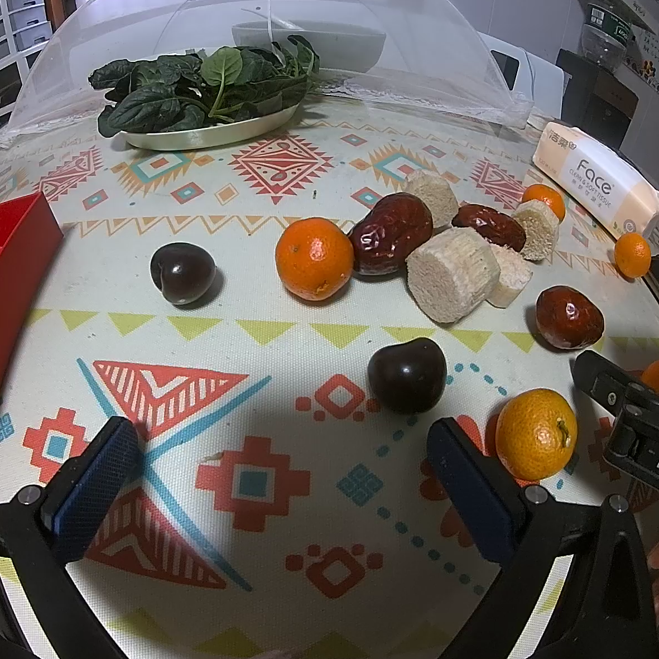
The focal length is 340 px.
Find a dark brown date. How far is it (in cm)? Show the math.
Position in the image: (397, 224)
Edge pixels: (367, 215), (408, 255)
Size in the image = √((408 - 367)² + (255 - 215)²) = 57 px
Actual size ≈ 2.5 cm
Distance from the camera = focal length · actual size / size in the image = 340 · 2.5 / 57 = 14.9 cm
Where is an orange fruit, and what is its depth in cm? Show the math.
Position in the image: (313, 254)
Edge pixels: (285, 230), (341, 287)
Size in the image = √((341 - 285)² + (287 - 230)²) = 80 px
Actual size ≈ 3.1 cm
Distance from the camera = focal length · actual size / size in the image = 340 · 3.1 / 80 = 13.2 cm
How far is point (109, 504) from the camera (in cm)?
8.0
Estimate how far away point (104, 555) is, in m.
0.08
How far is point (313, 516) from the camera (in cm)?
9.6
